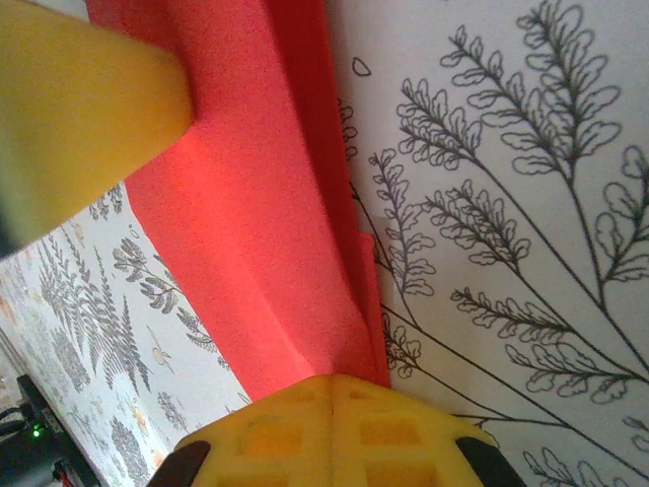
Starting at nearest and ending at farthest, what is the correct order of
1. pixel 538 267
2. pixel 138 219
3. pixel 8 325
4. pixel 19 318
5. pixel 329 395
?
1. pixel 538 267
2. pixel 329 395
3. pixel 138 219
4. pixel 19 318
5. pixel 8 325

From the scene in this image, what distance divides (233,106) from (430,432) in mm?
71

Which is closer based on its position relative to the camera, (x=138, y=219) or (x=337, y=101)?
(x=337, y=101)

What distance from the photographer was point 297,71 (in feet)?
0.229

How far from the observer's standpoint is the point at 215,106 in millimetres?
84

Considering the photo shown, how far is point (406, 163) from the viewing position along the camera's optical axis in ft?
0.216

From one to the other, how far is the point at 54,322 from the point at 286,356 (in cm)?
25.8

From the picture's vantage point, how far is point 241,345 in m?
0.113

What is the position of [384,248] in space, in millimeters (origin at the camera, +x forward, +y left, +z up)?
(74, -11, -1)

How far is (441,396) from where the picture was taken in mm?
75

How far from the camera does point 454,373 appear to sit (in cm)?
7.1

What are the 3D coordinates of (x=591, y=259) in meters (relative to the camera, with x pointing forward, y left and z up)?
(0.052, -0.035, -0.002)

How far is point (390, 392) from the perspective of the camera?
79mm

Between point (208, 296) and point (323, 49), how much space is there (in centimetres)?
7.8

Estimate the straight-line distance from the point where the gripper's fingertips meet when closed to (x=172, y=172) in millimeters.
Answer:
71

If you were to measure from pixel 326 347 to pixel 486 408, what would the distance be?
3.5 cm

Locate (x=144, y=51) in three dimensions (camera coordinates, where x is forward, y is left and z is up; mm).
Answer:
(69, 32, 34)

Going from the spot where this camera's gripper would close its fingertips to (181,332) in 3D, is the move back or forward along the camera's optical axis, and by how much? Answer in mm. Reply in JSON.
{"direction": "forward", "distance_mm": 50}

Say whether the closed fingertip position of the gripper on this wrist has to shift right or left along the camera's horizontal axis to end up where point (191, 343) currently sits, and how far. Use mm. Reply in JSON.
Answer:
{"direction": "left", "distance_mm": 49}

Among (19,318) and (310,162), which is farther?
(19,318)

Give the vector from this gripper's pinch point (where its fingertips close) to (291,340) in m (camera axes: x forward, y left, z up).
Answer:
(0.003, 0.010, 0.012)

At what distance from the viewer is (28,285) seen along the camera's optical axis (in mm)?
302

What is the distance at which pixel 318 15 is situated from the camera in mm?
66

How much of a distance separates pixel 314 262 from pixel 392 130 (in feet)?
0.101

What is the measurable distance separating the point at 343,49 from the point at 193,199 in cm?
5.8

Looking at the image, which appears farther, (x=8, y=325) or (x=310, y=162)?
(x=8, y=325)

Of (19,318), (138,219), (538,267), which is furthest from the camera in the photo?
(19,318)
